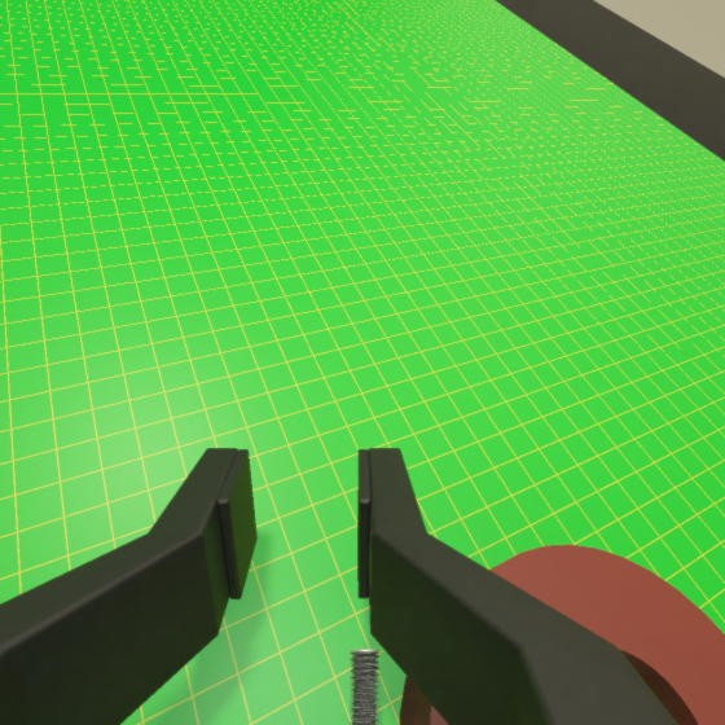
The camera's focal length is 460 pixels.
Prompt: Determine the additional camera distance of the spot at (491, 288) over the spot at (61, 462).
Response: 6.7 centimeters

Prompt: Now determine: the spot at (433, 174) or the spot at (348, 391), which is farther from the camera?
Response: The spot at (433, 174)

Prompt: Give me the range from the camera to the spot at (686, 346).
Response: 17.2 centimeters

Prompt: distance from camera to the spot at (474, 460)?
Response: 12.4 centimeters

